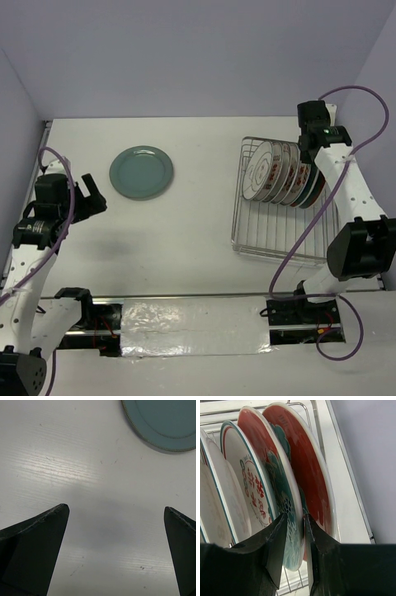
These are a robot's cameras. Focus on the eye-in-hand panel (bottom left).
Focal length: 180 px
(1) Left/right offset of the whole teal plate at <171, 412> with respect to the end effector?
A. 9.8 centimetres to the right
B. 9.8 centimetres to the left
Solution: A
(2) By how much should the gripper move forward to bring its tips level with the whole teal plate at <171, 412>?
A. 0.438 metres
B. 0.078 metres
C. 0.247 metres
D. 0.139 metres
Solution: C
